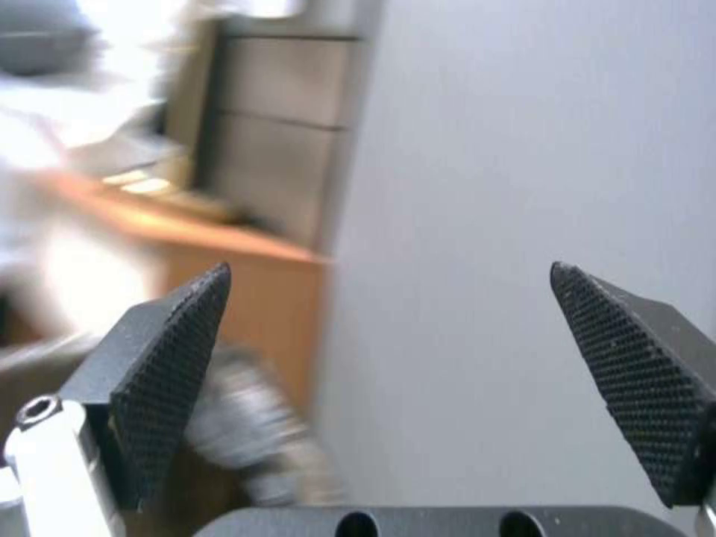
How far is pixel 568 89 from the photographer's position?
1.348 ft

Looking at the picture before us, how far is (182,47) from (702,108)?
75.3cm

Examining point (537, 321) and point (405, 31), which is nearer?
point (537, 321)

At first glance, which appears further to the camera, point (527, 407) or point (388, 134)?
point (388, 134)

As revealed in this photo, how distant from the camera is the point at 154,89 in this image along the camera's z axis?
0.622m

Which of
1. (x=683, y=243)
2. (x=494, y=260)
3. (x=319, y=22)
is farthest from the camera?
(x=319, y=22)

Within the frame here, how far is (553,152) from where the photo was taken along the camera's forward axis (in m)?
0.420

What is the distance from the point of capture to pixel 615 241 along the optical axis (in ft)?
1.247

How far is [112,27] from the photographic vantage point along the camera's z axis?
575 millimetres

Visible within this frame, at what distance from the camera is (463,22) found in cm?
49.6

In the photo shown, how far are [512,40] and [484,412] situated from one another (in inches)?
14.12

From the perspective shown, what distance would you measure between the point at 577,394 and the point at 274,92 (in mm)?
671

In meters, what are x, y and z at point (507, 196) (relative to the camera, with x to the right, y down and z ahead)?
(0.187, -0.067, 0.453)

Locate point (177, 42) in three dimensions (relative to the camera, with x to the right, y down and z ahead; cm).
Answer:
(-33.3, -31.0, 65.3)

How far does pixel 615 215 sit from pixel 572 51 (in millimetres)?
151

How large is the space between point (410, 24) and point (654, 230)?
15.18 inches

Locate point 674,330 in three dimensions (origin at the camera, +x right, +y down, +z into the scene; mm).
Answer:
(73, 11, 82)

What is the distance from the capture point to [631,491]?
36.9cm

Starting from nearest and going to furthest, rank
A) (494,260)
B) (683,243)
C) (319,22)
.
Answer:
1. (683,243)
2. (494,260)
3. (319,22)

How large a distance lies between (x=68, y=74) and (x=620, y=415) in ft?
2.370

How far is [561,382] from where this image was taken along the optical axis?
1.348 ft

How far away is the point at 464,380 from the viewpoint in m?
0.485

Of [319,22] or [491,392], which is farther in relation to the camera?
[319,22]
